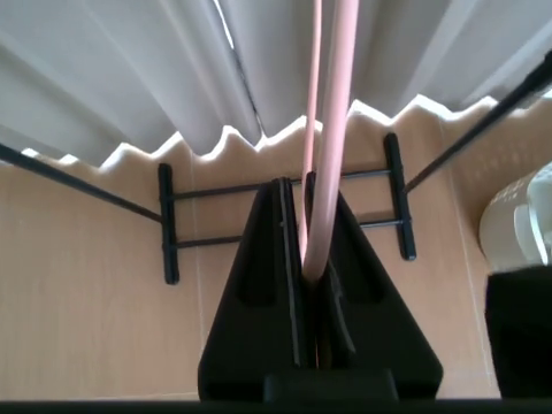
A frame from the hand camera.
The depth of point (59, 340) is 1.20 m.
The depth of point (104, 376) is 1.16 m.
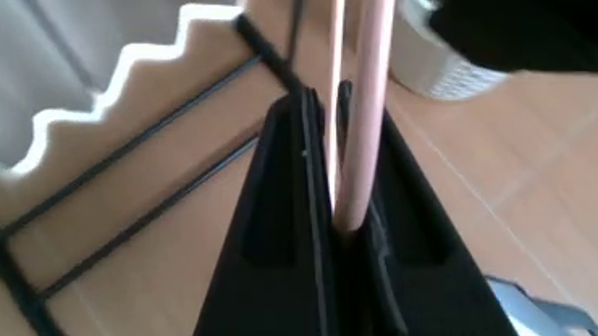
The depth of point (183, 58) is 1.30 m.
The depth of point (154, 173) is 1.22 m.
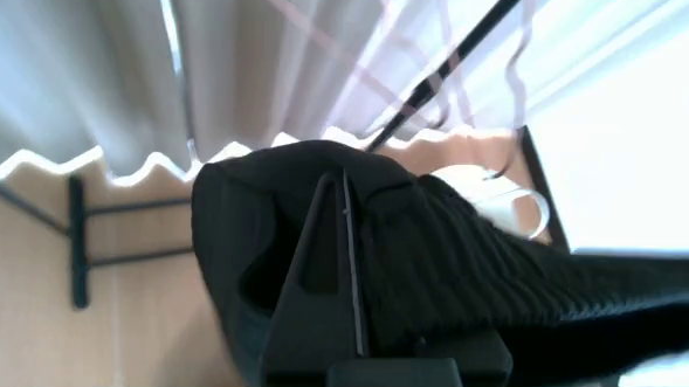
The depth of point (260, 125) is 1.23 m.
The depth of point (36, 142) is 0.98 m.
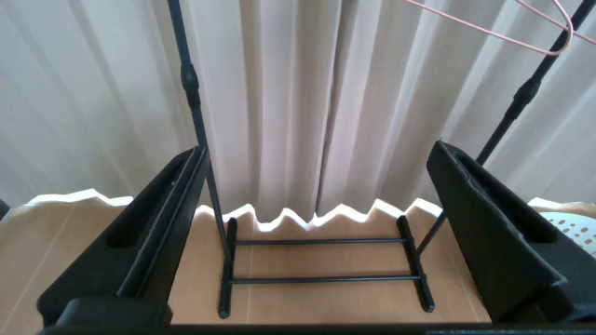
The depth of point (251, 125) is 1.00 m.
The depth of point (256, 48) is 0.81 m.
